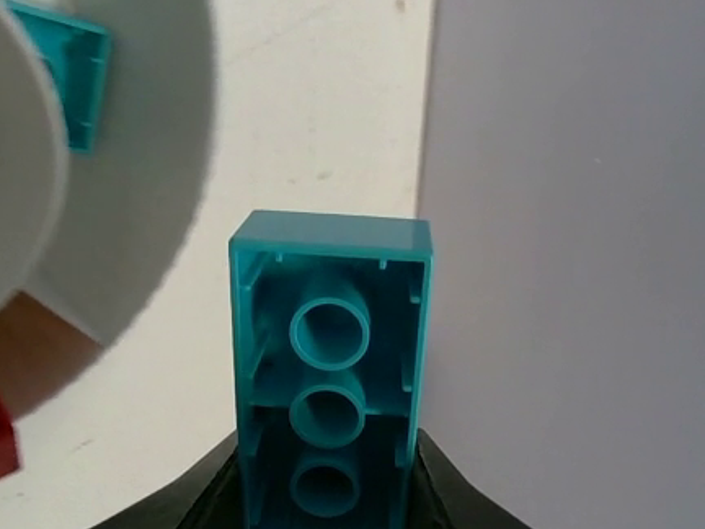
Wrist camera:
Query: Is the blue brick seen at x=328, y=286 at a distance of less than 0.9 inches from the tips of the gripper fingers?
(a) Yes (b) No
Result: (b)
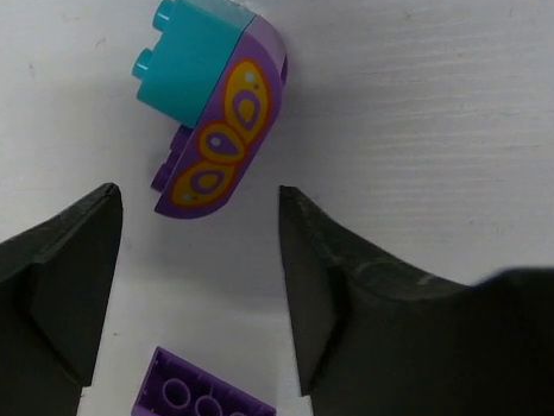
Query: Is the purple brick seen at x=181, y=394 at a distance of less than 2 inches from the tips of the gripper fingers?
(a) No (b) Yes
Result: (a)
